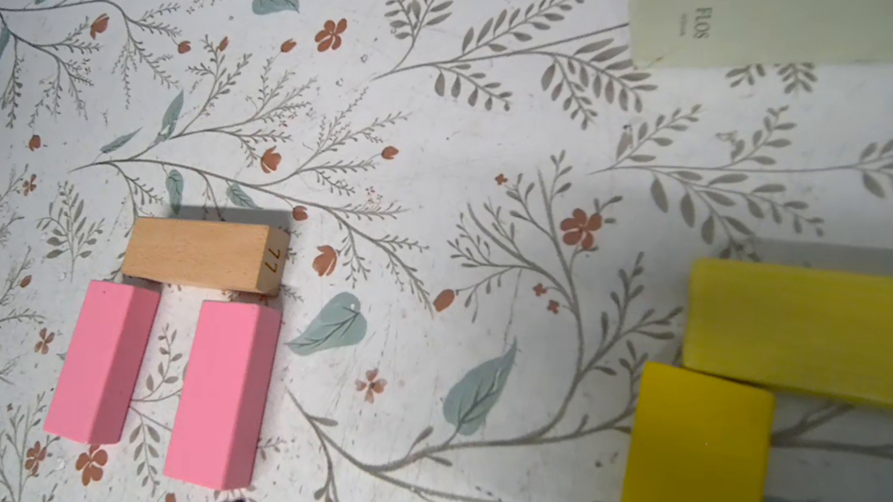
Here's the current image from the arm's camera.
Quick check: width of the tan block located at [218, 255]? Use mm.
25 mm.

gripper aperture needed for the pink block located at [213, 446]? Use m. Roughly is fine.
0.03 m.

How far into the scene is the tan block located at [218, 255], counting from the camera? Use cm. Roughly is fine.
22 cm.

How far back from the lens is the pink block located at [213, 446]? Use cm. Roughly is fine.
19 cm.

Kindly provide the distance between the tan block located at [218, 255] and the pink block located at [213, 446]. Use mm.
68 mm.

